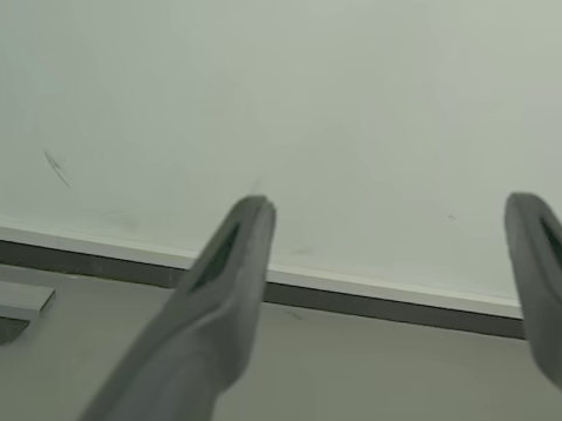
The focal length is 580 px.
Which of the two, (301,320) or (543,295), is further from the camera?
(301,320)

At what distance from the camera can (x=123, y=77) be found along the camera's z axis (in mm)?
736

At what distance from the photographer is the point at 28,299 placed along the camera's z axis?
0.739 meters

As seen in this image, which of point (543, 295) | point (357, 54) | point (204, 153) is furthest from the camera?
point (204, 153)

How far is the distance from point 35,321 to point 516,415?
64.6cm

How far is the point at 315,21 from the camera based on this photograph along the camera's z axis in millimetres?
665

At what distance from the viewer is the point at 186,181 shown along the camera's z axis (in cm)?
80.2

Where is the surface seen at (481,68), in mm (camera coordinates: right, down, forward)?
(244, -173, 663)

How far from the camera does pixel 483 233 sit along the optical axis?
782 mm

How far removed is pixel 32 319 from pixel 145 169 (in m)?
0.223

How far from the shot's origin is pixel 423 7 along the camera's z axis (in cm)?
63.7

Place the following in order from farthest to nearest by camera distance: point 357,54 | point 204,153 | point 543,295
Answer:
point 204,153 > point 357,54 > point 543,295

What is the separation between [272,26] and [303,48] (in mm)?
44

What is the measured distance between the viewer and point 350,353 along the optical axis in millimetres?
818

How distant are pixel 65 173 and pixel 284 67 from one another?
1.105ft

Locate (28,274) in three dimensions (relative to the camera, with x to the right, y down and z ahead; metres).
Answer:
(-0.349, 0.088, 0.877)

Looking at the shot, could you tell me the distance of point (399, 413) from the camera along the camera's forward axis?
0.739 meters

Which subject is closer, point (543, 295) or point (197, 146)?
point (543, 295)

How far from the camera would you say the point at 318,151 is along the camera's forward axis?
2.464ft

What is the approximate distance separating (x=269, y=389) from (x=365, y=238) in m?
0.237

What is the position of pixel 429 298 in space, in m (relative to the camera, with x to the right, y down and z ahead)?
(0.220, 0.130, 0.836)

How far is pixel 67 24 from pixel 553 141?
2.028ft
